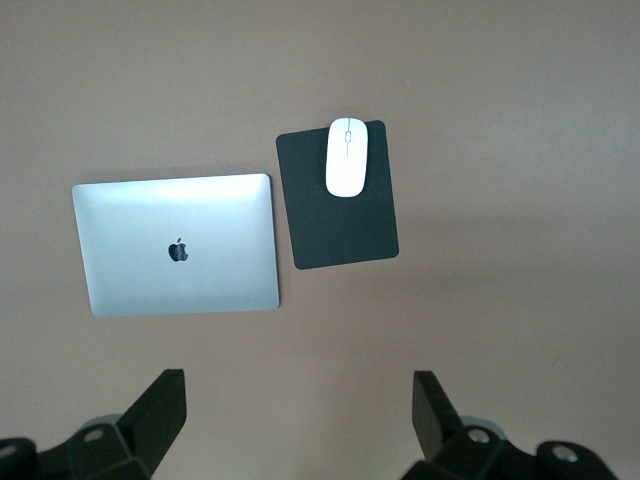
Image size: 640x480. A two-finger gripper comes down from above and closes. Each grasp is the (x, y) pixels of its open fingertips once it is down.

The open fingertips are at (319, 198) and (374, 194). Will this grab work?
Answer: No

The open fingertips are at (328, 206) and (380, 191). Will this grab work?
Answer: No

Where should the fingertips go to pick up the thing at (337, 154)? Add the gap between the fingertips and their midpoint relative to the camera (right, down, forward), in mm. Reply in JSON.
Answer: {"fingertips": [[320, 156], [372, 159]], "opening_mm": 78, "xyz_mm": [34, -128, 576]}

